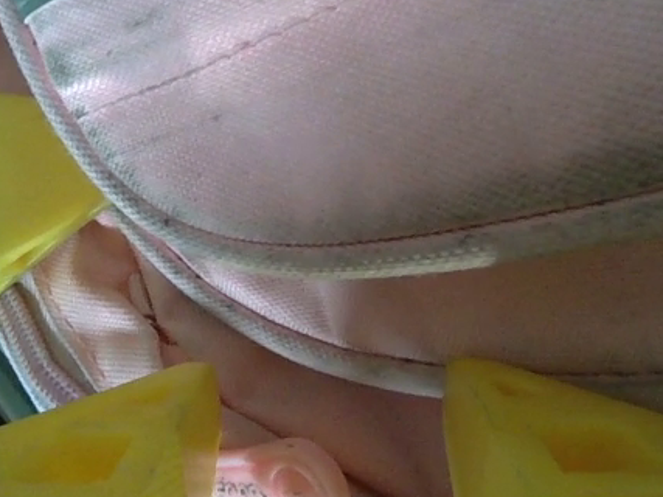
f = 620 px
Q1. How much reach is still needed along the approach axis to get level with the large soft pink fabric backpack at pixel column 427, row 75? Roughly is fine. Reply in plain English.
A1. The large soft pink fabric backpack is 5 mm ahead.

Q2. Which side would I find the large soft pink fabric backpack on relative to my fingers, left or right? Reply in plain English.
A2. Right, judging by the image.

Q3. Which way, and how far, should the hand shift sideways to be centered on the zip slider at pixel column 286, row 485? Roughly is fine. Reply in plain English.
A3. From here, 6 mm left.

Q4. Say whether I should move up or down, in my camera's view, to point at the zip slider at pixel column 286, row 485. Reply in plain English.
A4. Direction: down.

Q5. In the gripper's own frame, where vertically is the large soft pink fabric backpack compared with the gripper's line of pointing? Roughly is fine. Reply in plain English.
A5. 48 mm up in the wrist view.

